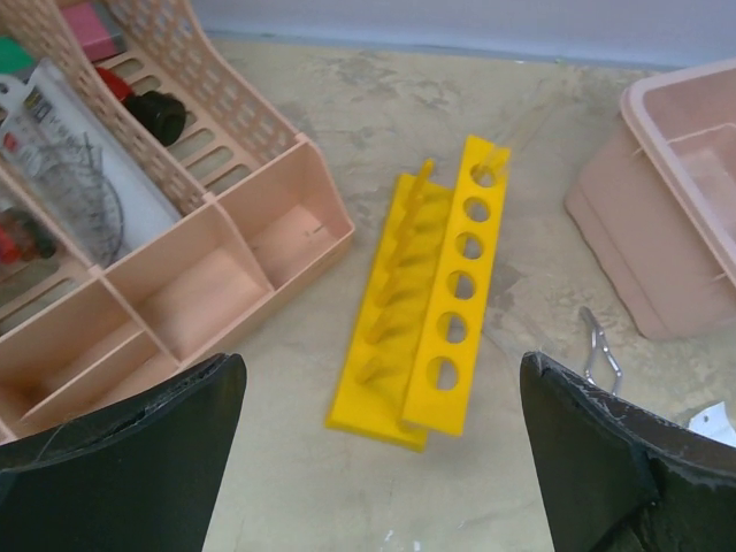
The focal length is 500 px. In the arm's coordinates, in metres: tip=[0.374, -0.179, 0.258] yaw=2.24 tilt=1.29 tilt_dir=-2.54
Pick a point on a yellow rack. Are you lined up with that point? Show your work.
Yellow rack: pixel (429, 311)
Going straight down, the gripper lands at: (314, 453)
Gap right in the image ≈ 0.060 m
Gap up in the image ≈ 0.082 m
Image right, in the arm's axes = (cos(yaw), sin(yaw)) = (cos(2.24), sin(2.24)) = (-0.620, 0.784)
Image up, in the arm's axes = (-sin(yaw), cos(yaw)) = (-0.784, -0.620)
Move = gap right * image right + gap up * image up = 0.060 * (-0.620, 0.784) + 0.082 * (-0.784, -0.620) = (-0.101, -0.004) m
New position = tip + move = (0.374, -0.179) + (-0.101, -0.004) = (0.273, -0.183) m
Distance to move = sqrt((-0.101)^2 + (-0.004)^2) = 0.101 m
Lined up (within 0.02 m)? 0.101 >= 0.02, so no
